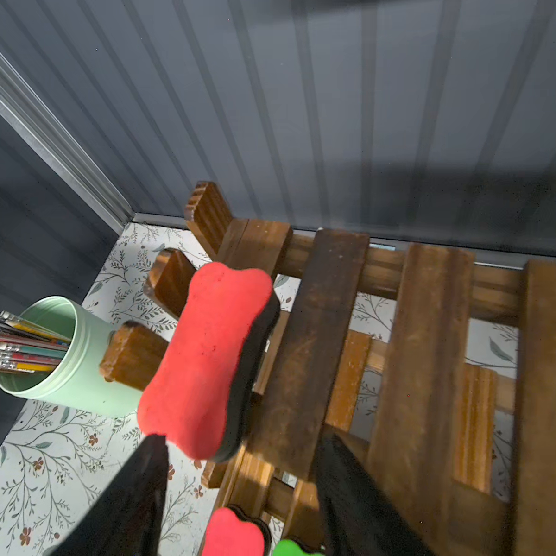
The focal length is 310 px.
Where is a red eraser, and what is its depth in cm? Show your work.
Position in the image: (235, 533)
Opposite edges: (205, 531), (268, 531)
Size in pixels = 268 - 205 = 63 px
Actual size: about 4.0 cm
Depth = focal length * actual size / size in pixels = 310 * 4.0 / 63 = 19.7 cm
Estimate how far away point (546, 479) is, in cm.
8.8
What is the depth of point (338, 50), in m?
0.27
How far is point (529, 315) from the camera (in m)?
0.11
